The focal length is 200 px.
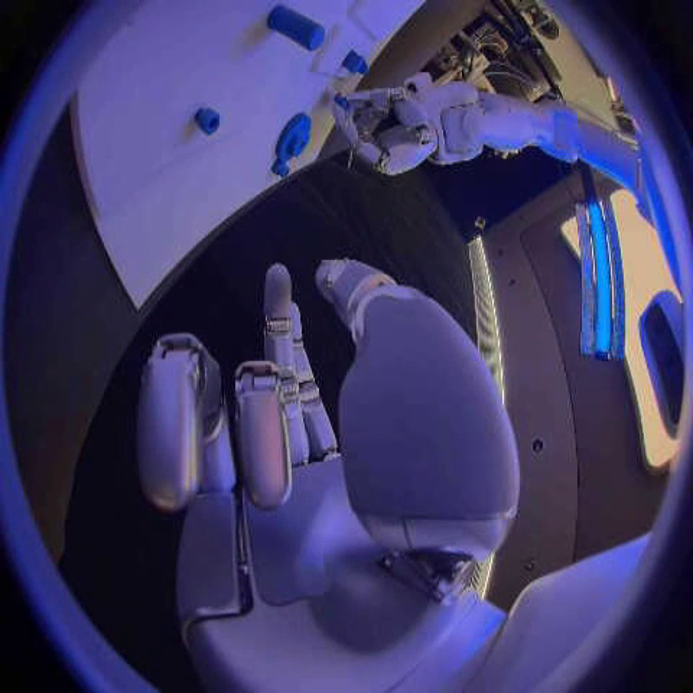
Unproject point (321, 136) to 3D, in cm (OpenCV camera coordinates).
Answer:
(-4.0, -32.0, 29.3)

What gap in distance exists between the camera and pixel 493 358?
64.74 inches

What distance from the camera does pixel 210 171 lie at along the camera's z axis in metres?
0.134

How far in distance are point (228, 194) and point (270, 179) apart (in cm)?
9.6

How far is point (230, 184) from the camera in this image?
17.7 centimetres

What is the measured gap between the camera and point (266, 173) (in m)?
0.233

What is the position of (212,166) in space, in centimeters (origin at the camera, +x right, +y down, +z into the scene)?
(-12.4, -13.7, 13.3)

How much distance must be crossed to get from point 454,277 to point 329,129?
1.887 metres

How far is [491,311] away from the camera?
1.859 metres

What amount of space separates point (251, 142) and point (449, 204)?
10.301 ft

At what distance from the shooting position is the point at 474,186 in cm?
203.5

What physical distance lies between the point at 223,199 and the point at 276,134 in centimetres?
9.3

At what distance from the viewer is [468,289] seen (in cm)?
208.4

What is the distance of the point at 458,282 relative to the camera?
1.849 meters

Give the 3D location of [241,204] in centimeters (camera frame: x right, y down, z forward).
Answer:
(-14.5, -16.3, 23.3)

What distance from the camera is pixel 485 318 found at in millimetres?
1909
